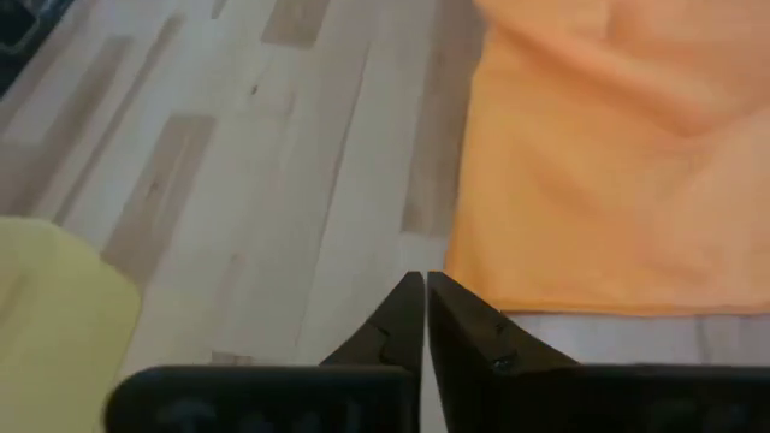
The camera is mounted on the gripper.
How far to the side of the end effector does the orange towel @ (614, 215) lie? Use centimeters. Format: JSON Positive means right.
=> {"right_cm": 11.8}
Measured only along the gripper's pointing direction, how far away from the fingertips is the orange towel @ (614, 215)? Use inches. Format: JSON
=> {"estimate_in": 4.4}
